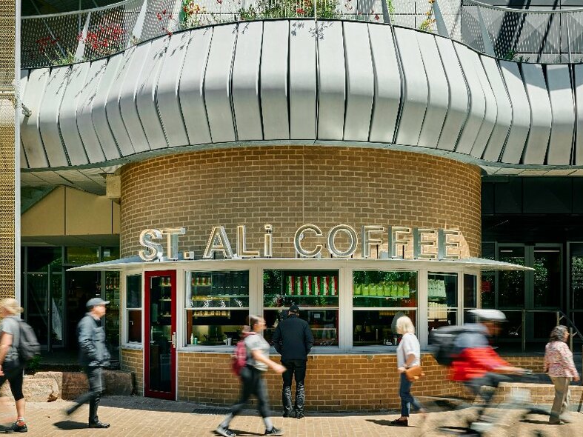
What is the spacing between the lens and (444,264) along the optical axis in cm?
1363

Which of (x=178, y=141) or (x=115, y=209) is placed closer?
(x=178, y=141)

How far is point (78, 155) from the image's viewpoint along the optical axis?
15.1 metres

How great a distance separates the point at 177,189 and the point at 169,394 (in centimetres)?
364

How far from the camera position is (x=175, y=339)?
14037 millimetres

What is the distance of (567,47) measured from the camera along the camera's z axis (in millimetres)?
16797

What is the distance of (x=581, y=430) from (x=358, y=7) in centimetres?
815

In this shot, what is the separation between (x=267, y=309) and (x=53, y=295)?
34.7 feet

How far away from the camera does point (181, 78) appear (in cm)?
1328

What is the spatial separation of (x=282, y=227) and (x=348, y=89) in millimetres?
2566

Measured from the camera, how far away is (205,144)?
13.5 m

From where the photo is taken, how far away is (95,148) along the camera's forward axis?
48.4ft

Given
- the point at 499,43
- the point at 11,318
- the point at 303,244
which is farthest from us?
the point at 499,43

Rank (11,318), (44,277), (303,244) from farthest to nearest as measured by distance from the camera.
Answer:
(44,277) > (303,244) > (11,318)

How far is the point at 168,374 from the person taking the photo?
14250 mm

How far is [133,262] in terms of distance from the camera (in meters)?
13.6

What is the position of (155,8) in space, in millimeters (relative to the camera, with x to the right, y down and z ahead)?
(-2588, -4010, 15201)

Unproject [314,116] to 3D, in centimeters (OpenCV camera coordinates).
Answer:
(37, -166, 1290)

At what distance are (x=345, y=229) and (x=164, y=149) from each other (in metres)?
3.51

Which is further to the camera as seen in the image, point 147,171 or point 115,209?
point 115,209

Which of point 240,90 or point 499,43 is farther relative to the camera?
point 499,43

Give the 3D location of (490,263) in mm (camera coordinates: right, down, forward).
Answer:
(3351, 756, 13362)

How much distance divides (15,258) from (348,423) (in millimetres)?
6907
